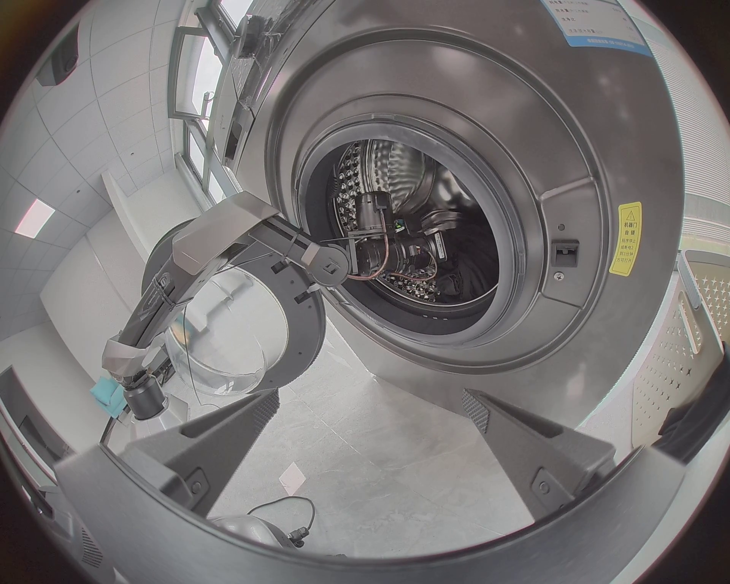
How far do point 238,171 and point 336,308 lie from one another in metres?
0.36

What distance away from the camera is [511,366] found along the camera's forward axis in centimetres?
21.4

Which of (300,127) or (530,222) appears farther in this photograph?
(300,127)

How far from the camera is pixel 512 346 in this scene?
0.20 m

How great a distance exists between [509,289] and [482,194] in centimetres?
8.9

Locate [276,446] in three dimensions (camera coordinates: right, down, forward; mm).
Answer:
(-323, 565, 562)

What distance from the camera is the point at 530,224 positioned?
116mm

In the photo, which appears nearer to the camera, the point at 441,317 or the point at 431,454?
the point at 441,317

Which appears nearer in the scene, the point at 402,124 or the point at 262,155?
the point at 402,124

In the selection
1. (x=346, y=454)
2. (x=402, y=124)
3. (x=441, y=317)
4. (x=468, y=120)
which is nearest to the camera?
(x=468, y=120)

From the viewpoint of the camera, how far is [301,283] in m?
0.37

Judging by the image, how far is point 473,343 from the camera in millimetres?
237

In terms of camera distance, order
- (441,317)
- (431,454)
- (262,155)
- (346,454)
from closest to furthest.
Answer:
(262,155), (441,317), (431,454), (346,454)

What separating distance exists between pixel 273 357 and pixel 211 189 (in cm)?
365.8

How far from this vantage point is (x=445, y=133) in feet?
0.37

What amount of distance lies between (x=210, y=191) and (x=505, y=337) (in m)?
4.21

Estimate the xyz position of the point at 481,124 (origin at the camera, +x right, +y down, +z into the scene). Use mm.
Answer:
(77, -111, 95)

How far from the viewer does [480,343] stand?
22.8 centimetres

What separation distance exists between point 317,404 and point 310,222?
0.65 metres

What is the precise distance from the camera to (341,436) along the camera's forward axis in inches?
20.54

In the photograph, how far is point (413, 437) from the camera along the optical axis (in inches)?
17.29

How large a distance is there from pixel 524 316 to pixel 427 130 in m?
0.19

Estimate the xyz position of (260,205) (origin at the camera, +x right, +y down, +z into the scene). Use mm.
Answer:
(-135, -111, 224)
